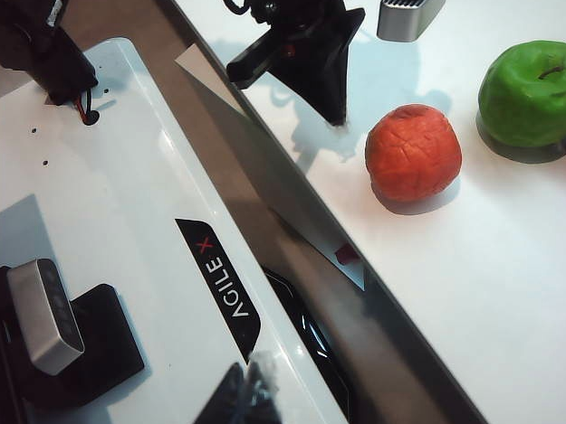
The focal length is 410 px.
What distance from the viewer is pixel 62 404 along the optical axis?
321 millimetres

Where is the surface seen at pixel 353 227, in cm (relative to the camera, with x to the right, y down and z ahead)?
(6.1, 1.3, 35.3)

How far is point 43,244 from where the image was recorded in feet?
1.343

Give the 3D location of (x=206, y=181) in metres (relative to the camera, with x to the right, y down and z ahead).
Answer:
(-0.076, -0.031, 0.408)

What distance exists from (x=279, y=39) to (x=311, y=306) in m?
0.928

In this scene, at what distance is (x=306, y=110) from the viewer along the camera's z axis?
0.405 metres

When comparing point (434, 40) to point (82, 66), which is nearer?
point (434, 40)

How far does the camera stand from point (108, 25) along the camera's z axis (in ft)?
5.527

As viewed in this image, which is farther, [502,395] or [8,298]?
[502,395]

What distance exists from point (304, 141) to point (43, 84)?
0.953 feet

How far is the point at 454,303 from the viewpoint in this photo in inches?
12.45

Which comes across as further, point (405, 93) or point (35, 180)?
point (35, 180)

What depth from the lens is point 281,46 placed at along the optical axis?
0.890 ft

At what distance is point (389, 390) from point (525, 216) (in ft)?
2.639

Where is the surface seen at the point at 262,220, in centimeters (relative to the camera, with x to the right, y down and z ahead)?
(-6.3, 2.5, 124.0)

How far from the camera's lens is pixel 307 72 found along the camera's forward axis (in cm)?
30.4

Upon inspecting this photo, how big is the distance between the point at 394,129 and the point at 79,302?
11.51 inches

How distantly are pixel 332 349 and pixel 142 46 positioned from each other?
1316 mm

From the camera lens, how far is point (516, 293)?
0.310 metres

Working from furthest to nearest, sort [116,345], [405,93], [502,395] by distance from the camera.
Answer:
[405,93], [116,345], [502,395]

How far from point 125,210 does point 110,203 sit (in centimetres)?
1.9

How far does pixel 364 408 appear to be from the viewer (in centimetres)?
100.3

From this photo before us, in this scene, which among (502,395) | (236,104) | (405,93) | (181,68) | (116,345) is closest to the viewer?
(502,395)
